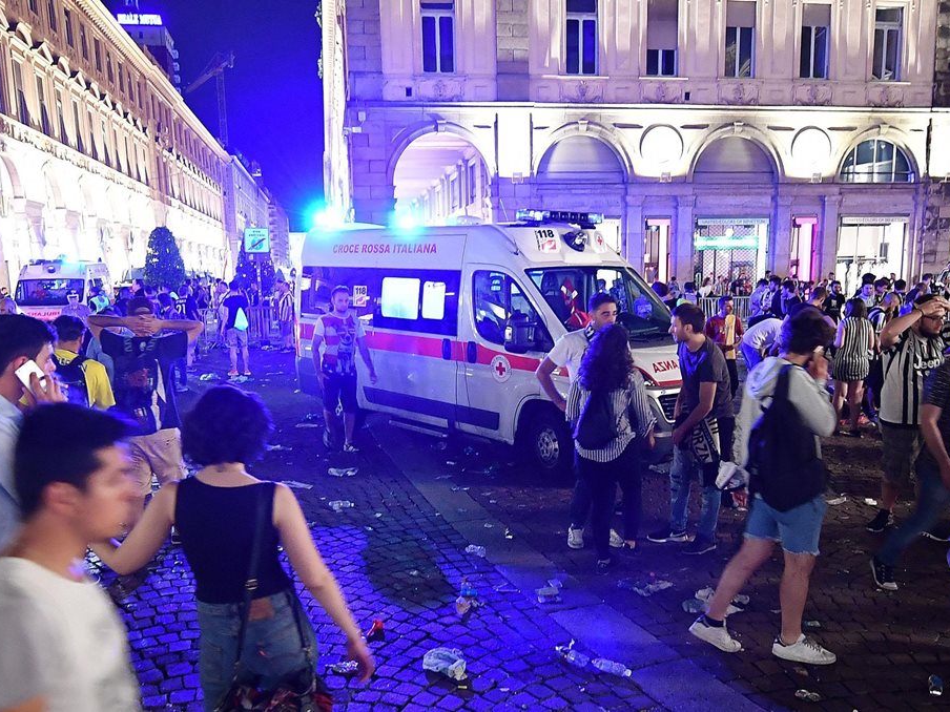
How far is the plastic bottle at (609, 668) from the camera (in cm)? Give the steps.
Edge pixels: (591, 661), (631, 673)
Physical size ≈ 23.5 cm
Size in the image = √((631 - 591)² + (673 - 661)²) = 42 px
Focal length ≈ 730 px
Depth = focal length × physical size / size in the image = 730 × 23.5 / 42 = 408.5 cm
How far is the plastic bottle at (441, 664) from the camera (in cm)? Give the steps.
Edge pixels: (423, 656), (466, 669)
Physical size ≈ 25.3 cm
Size in the image = √((466 - 423)² + (669 - 656)²) = 45 px
Depth = focal length × physical size / size in the image = 730 × 25.3 / 45 = 410.4 cm
